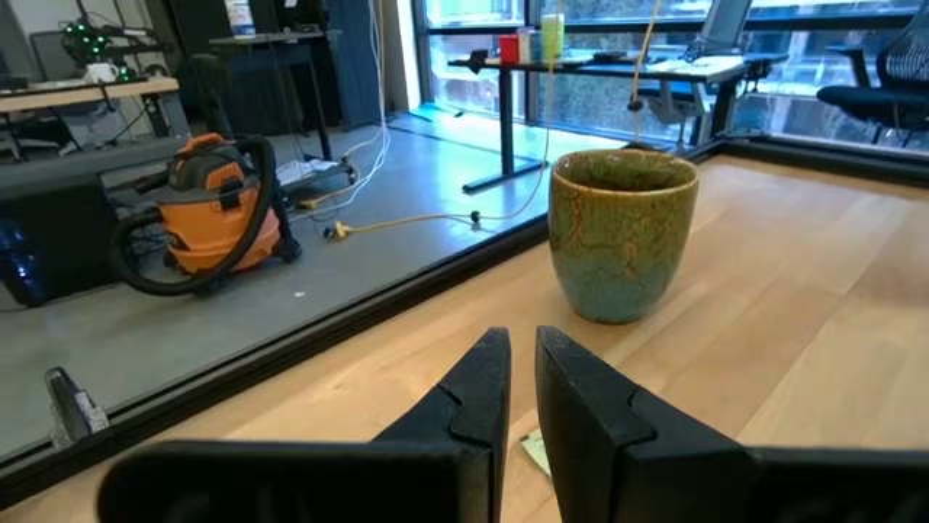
Could you estimate how far the green-brown mug is from the camera? (in meters) Answer: 0.290
Teleop here, how wide is the green-brown mug so I can set the jaws? (in meters) Answer: 0.091
From end to end, how long is the green-brown mug? (in meters) Answer: 0.135
